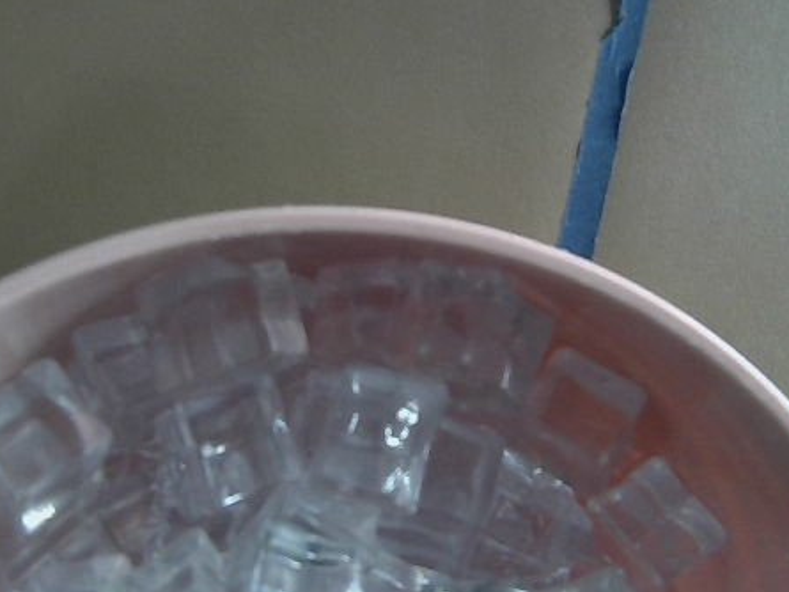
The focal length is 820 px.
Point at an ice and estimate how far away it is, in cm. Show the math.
Position in the image: (655, 527)
Edges: (622, 483), (687, 570)
Size in the image = √((687 − 622)² + (570 − 483)²) = 109 px
Physical size ≈ 2.3 cm
Distance from the camera = focal length × physical size / size in the image = 820 × 2.3 / 109 = 17.3 cm
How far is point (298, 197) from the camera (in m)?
0.215
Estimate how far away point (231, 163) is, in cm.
21.3
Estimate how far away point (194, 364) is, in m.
0.159
